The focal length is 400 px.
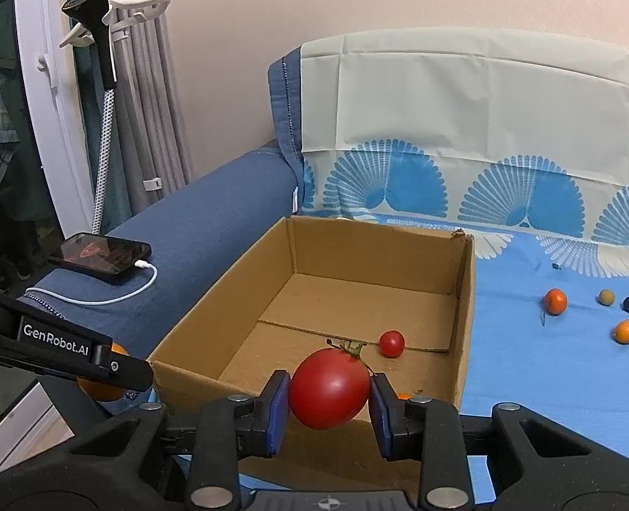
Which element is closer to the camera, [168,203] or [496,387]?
[496,387]

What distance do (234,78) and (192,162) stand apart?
32.3 cm

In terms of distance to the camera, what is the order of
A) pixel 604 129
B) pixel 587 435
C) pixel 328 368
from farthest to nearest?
pixel 604 129
pixel 587 435
pixel 328 368

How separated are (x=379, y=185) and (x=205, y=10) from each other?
2.464 ft

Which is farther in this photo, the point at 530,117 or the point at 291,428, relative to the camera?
the point at 530,117

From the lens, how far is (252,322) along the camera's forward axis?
53.8 cm

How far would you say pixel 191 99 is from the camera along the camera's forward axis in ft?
3.745

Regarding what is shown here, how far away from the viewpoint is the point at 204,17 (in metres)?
0.997

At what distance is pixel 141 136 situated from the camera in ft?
3.045

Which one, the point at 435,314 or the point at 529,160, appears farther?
the point at 529,160

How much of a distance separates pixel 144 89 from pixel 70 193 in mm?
404

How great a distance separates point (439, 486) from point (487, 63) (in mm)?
822

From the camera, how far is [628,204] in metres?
0.640

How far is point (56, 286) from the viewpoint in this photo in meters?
0.426

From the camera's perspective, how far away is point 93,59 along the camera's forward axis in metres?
0.834

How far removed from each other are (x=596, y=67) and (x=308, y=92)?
62.1 cm

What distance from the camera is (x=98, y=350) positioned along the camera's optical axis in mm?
152

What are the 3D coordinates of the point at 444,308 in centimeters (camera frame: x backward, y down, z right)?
(-54.2, 7.4, 18.4)

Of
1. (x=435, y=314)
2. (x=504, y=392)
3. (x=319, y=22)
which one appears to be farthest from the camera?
(x=319, y=22)

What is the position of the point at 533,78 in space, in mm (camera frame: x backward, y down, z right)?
(-654, -362, 427)

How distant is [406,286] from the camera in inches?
23.27

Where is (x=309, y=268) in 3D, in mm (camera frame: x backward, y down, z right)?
(-643, 21, -8)

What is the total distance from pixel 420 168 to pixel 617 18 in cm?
64.9
